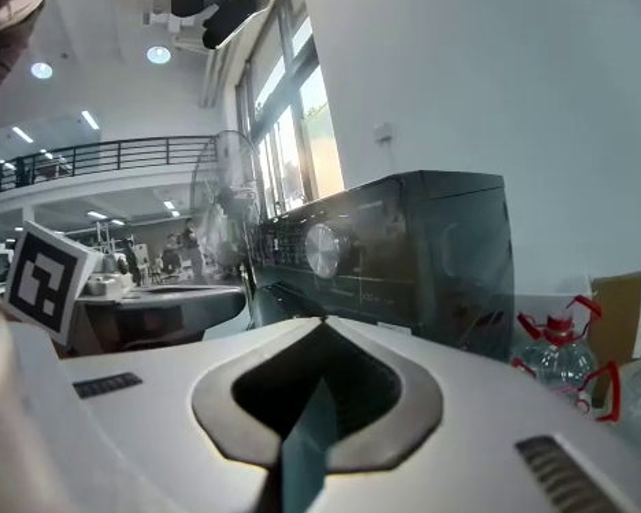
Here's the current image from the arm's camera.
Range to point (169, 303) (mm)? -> ~145 mm
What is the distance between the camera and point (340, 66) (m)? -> ~1.001 m
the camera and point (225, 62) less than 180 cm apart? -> No
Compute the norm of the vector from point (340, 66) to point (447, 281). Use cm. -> ~148.9 cm
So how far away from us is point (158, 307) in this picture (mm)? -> ~137 mm
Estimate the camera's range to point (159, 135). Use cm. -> ~381.6 cm
